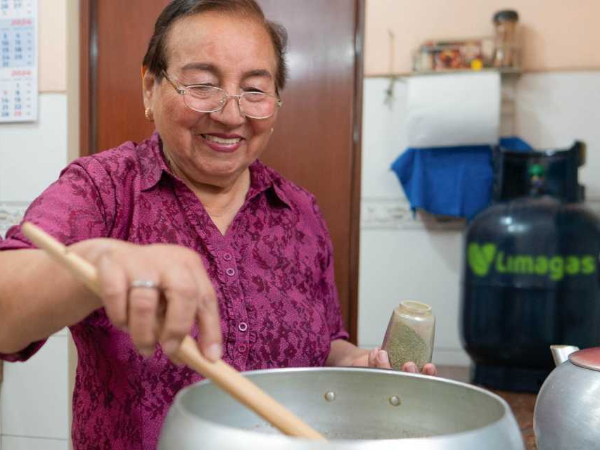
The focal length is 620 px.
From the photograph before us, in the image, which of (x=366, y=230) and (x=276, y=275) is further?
(x=366, y=230)

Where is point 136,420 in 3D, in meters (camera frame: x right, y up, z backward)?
(-0.24, -0.29, -0.92)

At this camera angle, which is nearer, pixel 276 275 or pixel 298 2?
pixel 276 275

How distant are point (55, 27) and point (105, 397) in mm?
1536

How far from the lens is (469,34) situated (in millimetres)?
2027

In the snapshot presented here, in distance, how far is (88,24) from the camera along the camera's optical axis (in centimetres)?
216

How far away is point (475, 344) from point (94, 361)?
1.04 m

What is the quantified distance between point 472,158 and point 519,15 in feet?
1.60

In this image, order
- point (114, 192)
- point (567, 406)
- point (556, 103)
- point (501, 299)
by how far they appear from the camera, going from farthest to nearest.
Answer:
point (556, 103)
point (501, 299)
point (114, 192)
point (567, 406)

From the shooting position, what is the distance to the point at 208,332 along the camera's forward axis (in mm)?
473

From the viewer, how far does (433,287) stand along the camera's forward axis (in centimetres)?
208

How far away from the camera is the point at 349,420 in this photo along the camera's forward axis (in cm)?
60

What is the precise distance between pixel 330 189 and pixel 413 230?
12.3 inches

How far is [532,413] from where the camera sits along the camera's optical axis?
1.30 m

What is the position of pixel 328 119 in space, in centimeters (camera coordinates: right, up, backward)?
(10, 36, -214)

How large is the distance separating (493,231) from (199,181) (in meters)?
0.85

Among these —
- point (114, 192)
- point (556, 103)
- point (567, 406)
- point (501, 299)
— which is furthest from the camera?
point (556, 103)

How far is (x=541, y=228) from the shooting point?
1552 millimetres

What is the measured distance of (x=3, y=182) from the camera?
6.87 feet

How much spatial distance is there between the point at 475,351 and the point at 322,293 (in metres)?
0.62

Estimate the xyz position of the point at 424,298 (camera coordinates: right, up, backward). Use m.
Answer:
(0.41, -0.24, -2.09)

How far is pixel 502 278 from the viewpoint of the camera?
1.59m

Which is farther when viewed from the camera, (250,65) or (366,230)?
(366,230)
